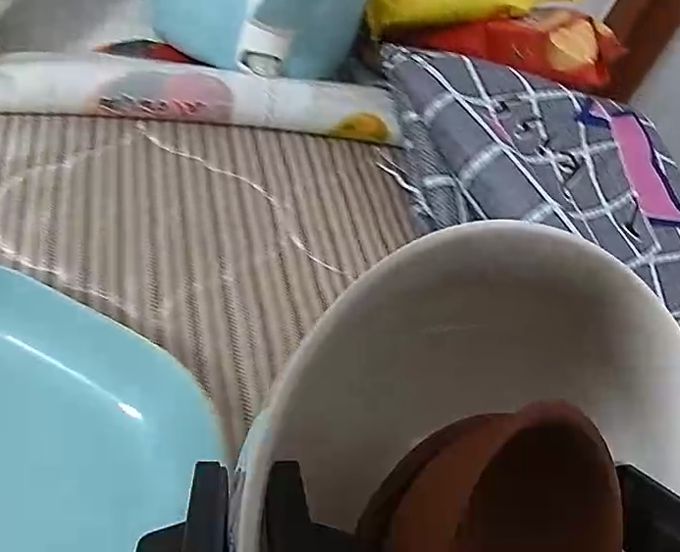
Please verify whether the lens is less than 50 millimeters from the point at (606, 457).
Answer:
No.
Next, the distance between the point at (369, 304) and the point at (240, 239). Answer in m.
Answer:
0.197 meters.
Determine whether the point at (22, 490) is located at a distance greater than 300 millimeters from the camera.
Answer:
No.
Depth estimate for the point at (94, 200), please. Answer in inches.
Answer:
10.9 inches.
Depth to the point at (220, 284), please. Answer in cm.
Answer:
27.6 centimeters.
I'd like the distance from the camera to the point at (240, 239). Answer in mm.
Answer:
298 millimeters.
